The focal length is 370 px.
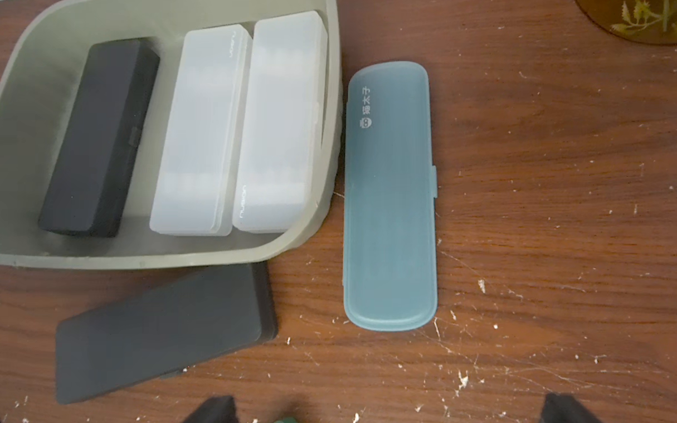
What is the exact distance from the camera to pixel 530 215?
0.955 feet

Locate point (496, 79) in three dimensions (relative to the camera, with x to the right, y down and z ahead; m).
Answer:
(0.144, -0.111, 0.326)

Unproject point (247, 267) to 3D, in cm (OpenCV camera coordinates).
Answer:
(-7.6, 4.5, 32.9)

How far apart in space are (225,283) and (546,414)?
0.283m

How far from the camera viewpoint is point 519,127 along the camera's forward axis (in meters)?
0.310

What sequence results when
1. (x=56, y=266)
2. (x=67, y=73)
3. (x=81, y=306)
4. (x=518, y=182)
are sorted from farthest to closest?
(x=67, y=73), (x=81, y=306), (x=56, y=266), (x=518, y=182)

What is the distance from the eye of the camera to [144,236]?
0.392 meters

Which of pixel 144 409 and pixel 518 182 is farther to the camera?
pixel 144 409

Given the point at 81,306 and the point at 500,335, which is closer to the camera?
the point at 500,335

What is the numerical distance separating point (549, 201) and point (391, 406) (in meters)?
0.195

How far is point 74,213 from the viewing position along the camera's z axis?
387 mm

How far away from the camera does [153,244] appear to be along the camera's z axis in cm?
38.6

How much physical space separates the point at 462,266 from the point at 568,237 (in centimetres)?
8.4

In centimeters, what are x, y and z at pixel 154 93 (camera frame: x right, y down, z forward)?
(-20.3, -12.4, 43.6)

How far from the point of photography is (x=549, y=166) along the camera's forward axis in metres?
0.296

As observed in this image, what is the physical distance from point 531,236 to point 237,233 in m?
0.253

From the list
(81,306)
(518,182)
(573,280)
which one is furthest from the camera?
(81,306)

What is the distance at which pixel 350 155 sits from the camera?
0.327m

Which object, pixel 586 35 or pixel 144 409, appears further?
pixel 144 409

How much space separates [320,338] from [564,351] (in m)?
0.187

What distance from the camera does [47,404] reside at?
38.0cm

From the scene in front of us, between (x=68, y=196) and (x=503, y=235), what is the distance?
1.357 ft

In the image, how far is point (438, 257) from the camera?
11.97 inches
